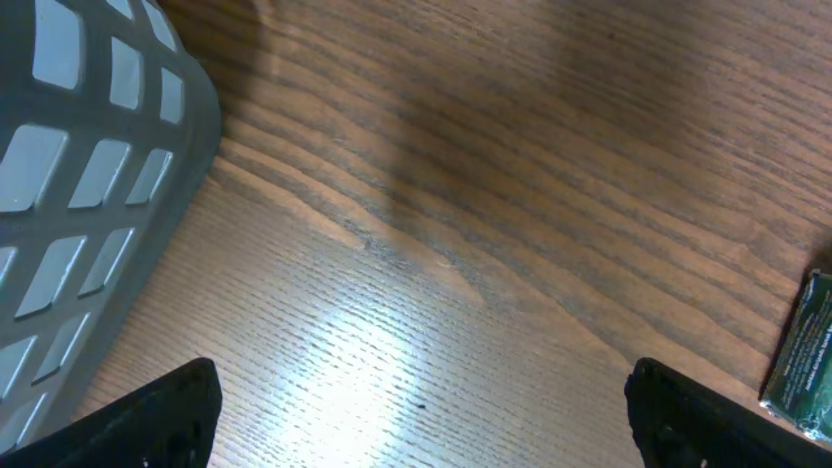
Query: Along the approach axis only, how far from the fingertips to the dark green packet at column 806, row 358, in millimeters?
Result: 62 mm
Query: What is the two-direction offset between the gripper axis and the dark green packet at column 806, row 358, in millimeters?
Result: right 160 mm, then down 49 mm
